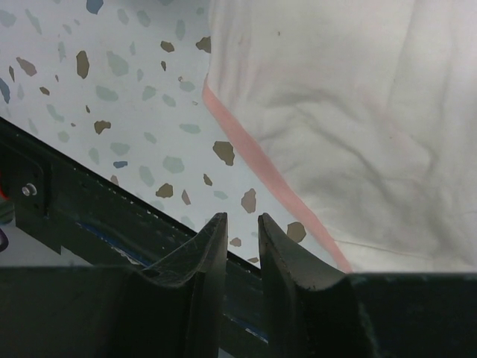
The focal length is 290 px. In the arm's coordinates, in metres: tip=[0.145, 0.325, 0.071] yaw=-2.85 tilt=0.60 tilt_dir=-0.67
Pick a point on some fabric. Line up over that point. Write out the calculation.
Fabric: pixel (343, 100)
Going straight down, the gripper lands at: (275, 177)
Offset right in the picture ≈ 0.039 m
Offset up in the picture ≈ 0.053 m
Picture right, in the arm's axes = (cos(yaw), sin(yaw)) = (cos(-2.85), sin(-2.85)) = (-0.958, -0.287)
Picture up, in the arm's axes = (-sin(yaw), cos(yaw)) = (0.287, -0.958)
Move = offset right * picture right + offset up * picture up = 0.039 * (-0.958, -0.287) + 0.053 * (0.287, -0.958) = (-0.022, -0.062) m
Target = tip + move = (0.145, 0.325) + (-0.022, -0.062) = (0.123, 0.263) m
Distance to move = sqrt((-0.022)^2 + (-0.062)^2) = 0.066 m
Already lined up (within 0.02 m)? 0.066 >= 0.02, so no
